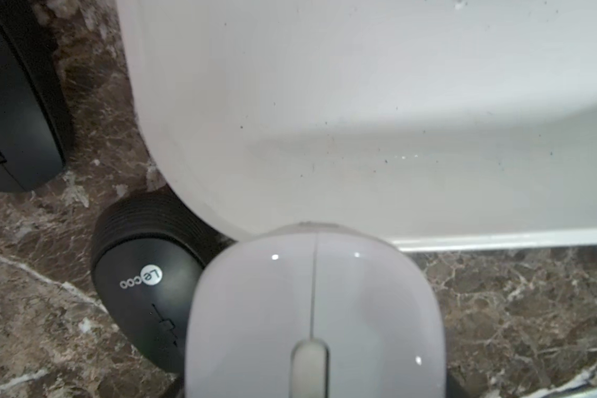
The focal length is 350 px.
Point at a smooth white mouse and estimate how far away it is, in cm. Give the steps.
Location: (353, 293)
Edge pixels: (185, 363), (445, 363)
Size in pixels = 445 − 185 = 260 px
Actual size ≈ 5.4 cm
Depth = focal length × actual size / size in pixels = 350 × 5.4 / 260 = 7.3 cm
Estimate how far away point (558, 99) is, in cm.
17.2
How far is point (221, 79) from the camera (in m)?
0.17
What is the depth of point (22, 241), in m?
0.19
